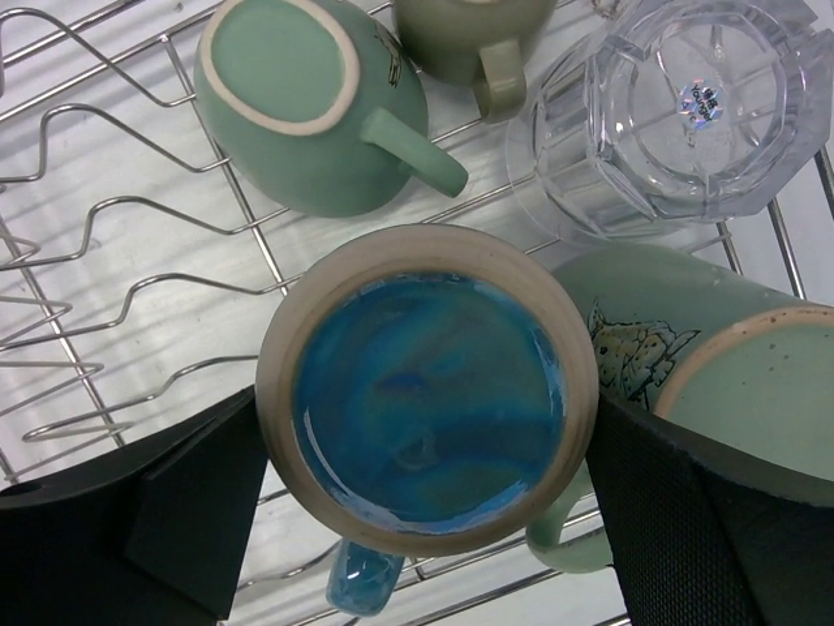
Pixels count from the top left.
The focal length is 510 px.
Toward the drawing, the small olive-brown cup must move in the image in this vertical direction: down.
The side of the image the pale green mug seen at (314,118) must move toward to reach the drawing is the right.
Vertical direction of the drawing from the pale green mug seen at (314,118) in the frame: down
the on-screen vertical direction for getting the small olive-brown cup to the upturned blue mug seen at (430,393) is down
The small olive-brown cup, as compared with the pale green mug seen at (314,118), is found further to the right in the image.
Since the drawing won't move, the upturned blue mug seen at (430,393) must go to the right in the image to meet it.
